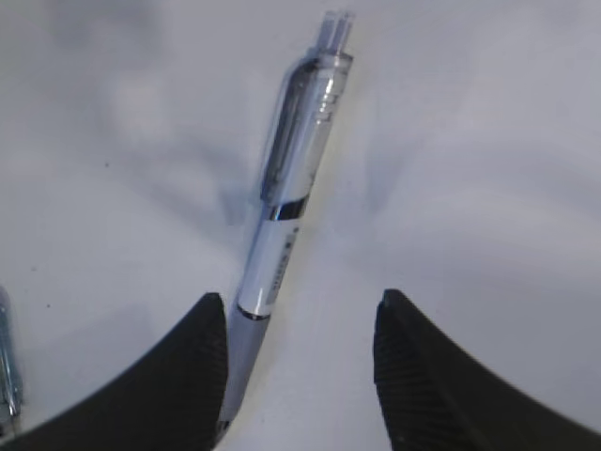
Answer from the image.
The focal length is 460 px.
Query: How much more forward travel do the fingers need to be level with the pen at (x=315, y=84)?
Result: Approximately 1.4in.
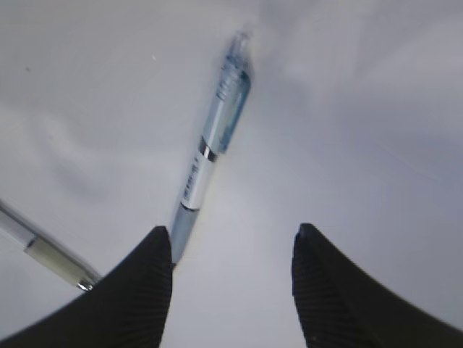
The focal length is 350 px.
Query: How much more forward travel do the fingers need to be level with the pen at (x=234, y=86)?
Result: Approximately 2.8in.
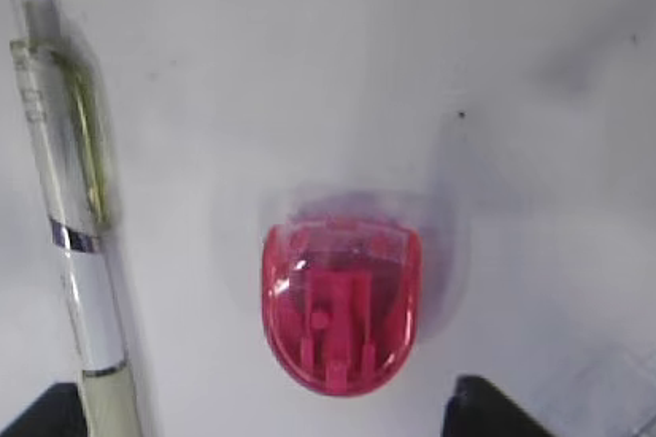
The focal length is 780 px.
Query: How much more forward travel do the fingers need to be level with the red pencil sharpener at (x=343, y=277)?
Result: Approximately 2.2in.
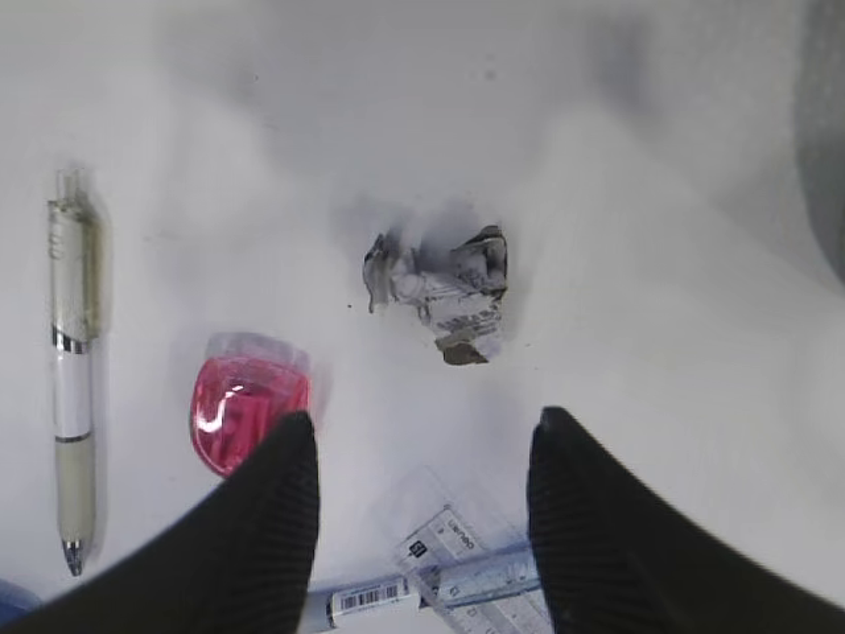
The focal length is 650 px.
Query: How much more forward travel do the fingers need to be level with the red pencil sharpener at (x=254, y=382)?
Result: Approximately 3.5in.
